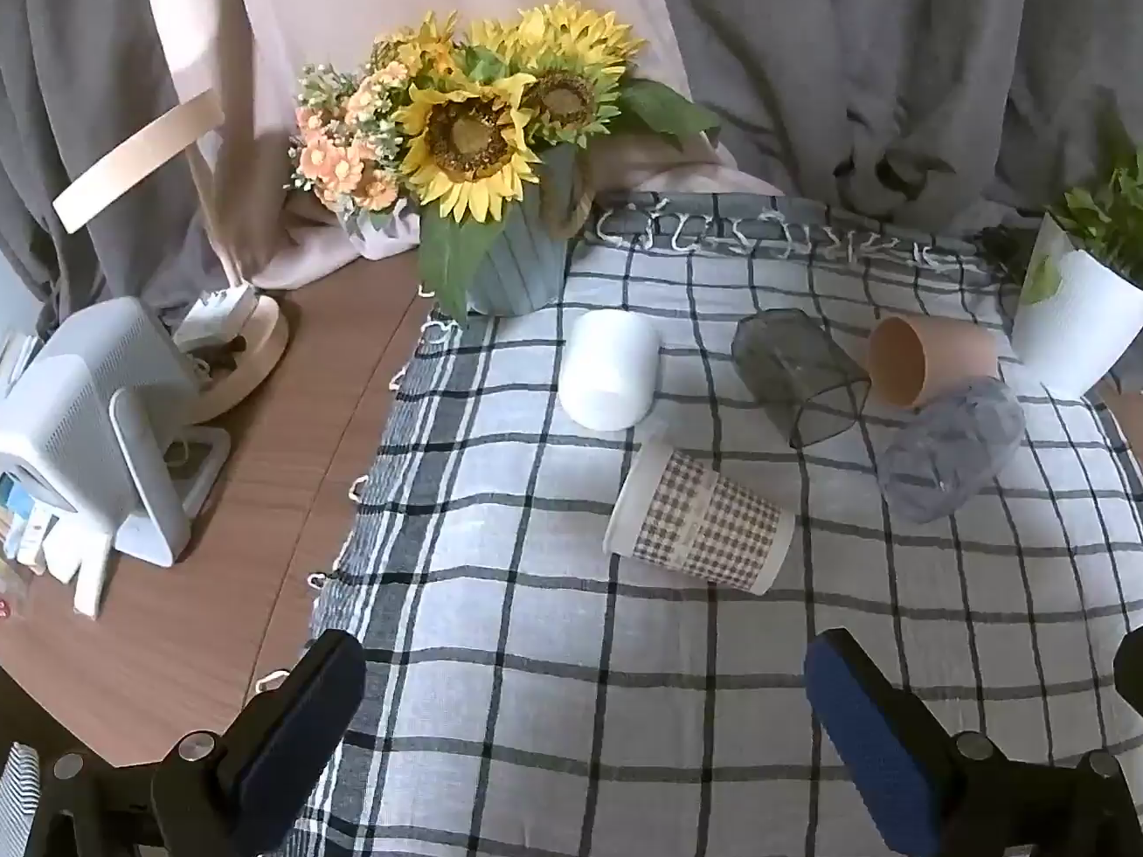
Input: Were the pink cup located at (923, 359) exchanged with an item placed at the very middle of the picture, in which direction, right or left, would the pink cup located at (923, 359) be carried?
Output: Left
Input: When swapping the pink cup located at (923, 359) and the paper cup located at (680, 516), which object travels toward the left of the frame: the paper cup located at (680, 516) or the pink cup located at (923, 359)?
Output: The pink cup
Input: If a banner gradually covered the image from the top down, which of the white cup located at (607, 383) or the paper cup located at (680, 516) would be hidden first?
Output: The white cup
